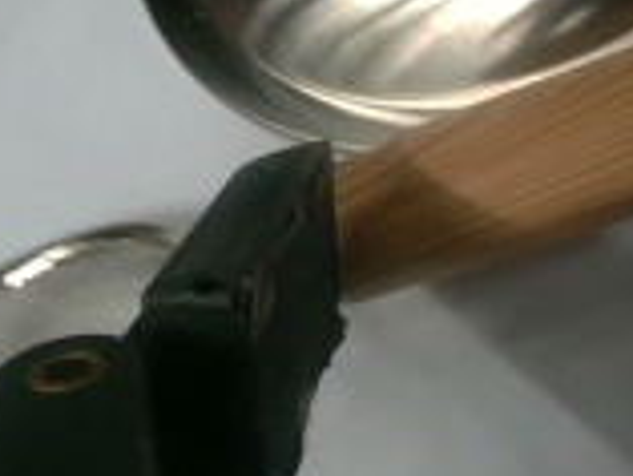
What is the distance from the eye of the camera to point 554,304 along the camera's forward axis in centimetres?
12.4

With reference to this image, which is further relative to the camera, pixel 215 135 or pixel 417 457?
pixel 215 135

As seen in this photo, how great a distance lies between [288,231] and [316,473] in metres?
0.07

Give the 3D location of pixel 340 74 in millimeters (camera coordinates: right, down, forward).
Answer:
(4, -28, 149)

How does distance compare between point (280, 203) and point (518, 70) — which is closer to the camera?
point (280, 203)

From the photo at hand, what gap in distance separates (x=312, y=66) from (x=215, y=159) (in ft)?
0.08

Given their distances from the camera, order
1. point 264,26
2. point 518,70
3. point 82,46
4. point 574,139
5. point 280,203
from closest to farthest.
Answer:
point 280,203
point 574,139
point 518,70
point 264,26
point 82,46

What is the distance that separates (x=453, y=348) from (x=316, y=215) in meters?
0.05

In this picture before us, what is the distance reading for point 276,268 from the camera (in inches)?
3.08

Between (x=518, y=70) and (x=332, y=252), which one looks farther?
(x=518, y=70)

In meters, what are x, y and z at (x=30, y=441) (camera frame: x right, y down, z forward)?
(-0.019, 0.014, 0.064)

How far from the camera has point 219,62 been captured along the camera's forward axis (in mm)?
163

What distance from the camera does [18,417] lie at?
0.07m

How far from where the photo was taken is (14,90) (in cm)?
19.0

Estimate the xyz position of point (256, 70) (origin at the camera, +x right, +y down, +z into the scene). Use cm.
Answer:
(-1.0, -3.0, 15.8)

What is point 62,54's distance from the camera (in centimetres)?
18.6

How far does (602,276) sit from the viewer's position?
0.399 feet

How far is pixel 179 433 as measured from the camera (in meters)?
0.07

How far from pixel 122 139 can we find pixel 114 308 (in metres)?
0.04

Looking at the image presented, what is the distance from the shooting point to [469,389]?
0.421ft

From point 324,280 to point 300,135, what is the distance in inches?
2.43

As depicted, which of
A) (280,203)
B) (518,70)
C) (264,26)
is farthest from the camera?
(264,26)

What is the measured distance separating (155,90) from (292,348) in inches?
3.99
